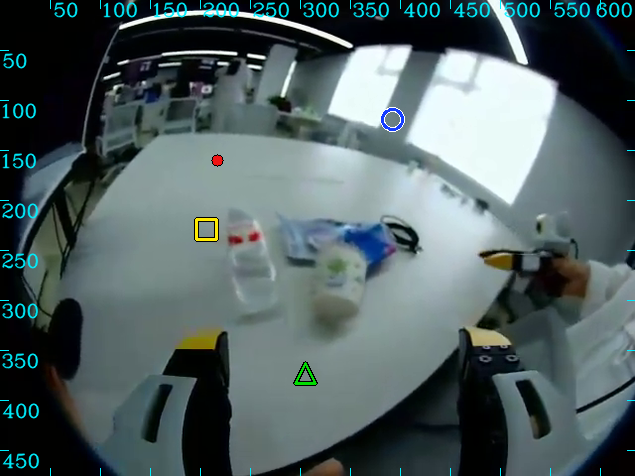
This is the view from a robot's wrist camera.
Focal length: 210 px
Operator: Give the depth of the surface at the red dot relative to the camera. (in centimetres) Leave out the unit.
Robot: 54.8
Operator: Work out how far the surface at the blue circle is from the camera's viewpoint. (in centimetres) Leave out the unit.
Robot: 281.2
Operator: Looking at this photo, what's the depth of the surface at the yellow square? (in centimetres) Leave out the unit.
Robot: 30.4
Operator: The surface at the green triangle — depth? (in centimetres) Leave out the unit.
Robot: 18.7
